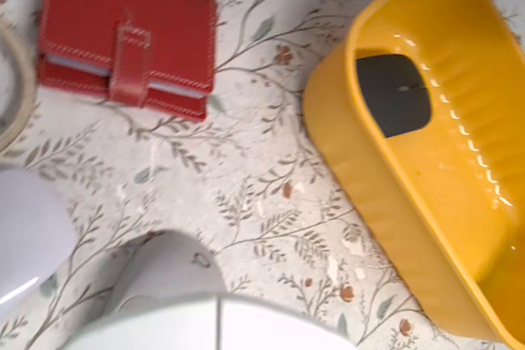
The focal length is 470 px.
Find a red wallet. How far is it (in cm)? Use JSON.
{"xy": [127, 31], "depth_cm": 26.7}
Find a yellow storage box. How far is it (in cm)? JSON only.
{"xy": [474, 193], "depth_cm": 38.9}
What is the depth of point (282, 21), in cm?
34.1
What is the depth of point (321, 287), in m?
0.319
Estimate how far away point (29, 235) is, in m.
0.233
